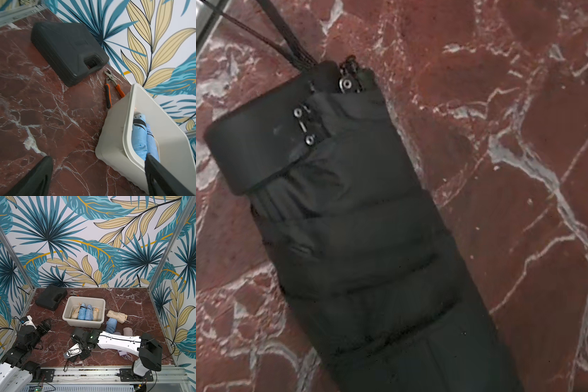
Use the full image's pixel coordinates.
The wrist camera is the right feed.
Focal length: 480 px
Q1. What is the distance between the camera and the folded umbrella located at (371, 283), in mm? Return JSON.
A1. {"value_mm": 158}

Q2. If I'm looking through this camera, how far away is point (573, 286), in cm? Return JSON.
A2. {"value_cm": 23.7}

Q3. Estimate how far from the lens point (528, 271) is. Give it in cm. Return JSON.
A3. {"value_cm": 22.8}

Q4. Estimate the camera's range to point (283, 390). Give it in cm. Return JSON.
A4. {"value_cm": 19.8}

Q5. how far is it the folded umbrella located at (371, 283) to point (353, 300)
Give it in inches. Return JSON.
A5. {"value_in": 0.3}

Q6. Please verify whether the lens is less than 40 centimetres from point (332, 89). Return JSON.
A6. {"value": true}

